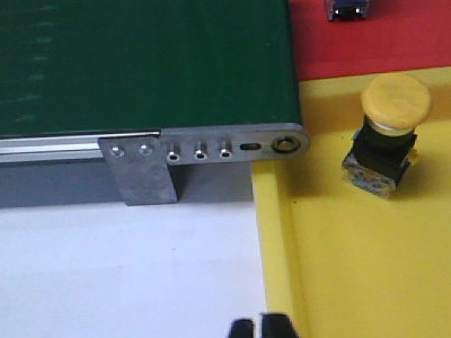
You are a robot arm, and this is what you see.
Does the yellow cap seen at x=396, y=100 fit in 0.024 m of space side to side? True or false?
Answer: false
